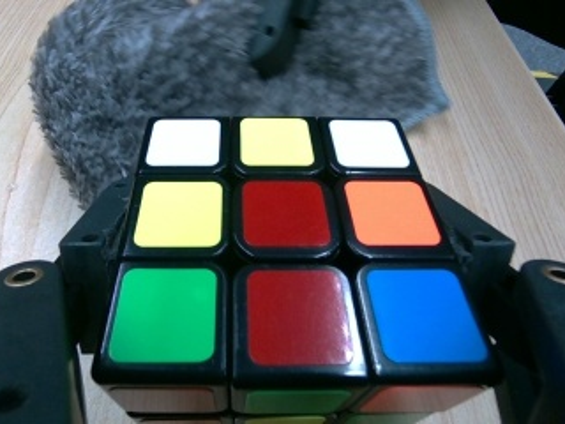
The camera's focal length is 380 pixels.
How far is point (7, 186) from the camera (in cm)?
14.9
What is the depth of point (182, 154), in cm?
7.5
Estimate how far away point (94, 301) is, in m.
0.072
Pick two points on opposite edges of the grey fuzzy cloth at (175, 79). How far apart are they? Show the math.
Actual size ≈ 14.7 cm
Endpoints: (36, 114), (425, 19)
Size in the image = √((425 − 36)² + (114 − 19)²) = 400 px
